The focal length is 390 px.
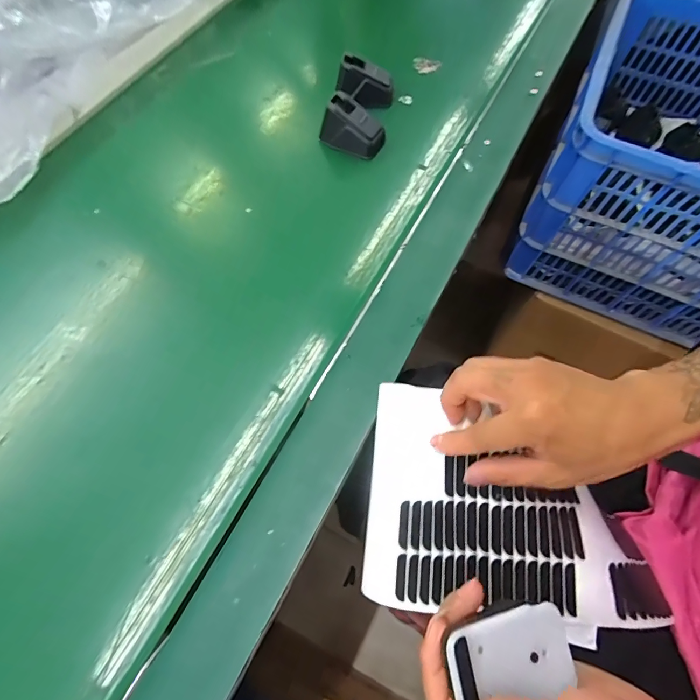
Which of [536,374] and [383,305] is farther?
[383,305]

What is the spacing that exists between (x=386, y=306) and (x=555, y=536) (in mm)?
225

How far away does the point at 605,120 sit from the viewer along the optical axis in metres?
0.669

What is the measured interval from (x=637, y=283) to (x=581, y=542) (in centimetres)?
50.4

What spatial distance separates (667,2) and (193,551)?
955 mm

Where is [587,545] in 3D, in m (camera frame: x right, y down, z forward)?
(0.182, 0.150, 0.297)

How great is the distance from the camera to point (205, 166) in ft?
3.870

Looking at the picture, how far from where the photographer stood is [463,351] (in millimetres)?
1001

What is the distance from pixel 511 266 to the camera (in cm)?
72.4

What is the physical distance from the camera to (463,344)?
1004 mm

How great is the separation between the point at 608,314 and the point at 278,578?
789mm

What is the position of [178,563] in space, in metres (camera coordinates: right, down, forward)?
(-0.118, 0.147, 0.267)

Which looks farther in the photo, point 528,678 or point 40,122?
point 40,122

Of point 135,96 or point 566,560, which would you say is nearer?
point 566,560

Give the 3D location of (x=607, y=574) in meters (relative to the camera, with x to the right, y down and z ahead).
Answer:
(0.192, 0.168, 0.289)

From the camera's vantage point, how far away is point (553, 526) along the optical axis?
29.7 centimetres

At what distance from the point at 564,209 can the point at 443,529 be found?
505 millimetres

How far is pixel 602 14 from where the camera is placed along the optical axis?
24.03 inches

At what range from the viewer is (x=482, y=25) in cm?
100.8

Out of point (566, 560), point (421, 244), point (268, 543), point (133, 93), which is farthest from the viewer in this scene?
point (268, 543)

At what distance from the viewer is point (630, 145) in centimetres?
45.6

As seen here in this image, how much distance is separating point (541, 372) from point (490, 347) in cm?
77.7

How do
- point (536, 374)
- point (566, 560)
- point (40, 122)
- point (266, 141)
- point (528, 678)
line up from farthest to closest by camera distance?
point (266, 141) → point (40, 122) → point (566, 560) → point (536, 374) → point (528, 678)
